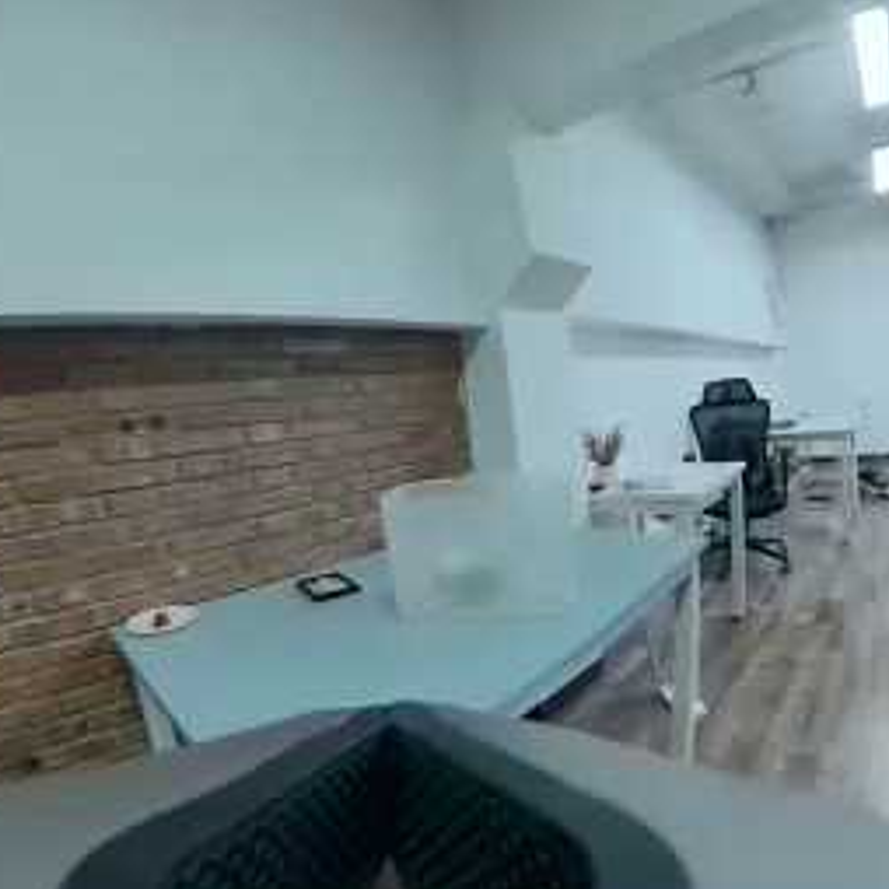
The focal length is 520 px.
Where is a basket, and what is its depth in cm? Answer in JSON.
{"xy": [484, 540], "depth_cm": 89.9}
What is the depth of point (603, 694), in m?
1.827
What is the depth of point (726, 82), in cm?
262.4
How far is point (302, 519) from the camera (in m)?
1.365
